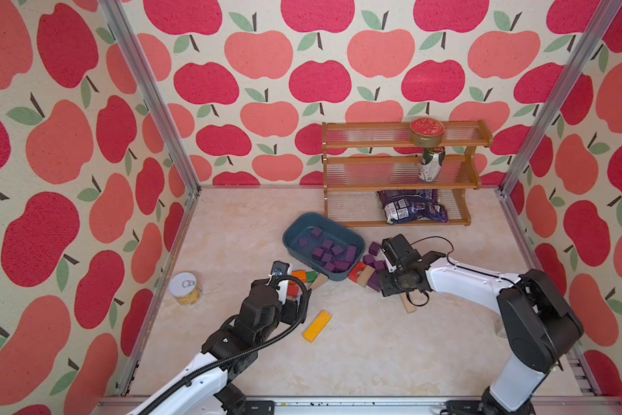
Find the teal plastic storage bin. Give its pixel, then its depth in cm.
(319, 243), 104.7 cm
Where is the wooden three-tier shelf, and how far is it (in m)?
(376, 173), 1.217 m
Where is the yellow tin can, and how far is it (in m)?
(185, 287), 0.908 m
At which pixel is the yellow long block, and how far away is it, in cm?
(319, 324), 89.5 cm
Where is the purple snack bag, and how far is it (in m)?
(399, 205), 1.077 m
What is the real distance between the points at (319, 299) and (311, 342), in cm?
12.7
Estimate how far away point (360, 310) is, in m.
0.93
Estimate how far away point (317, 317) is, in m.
0.91
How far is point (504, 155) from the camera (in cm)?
115.6
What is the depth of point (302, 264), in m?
1.01
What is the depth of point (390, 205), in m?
1.10
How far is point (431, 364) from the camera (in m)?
0.84
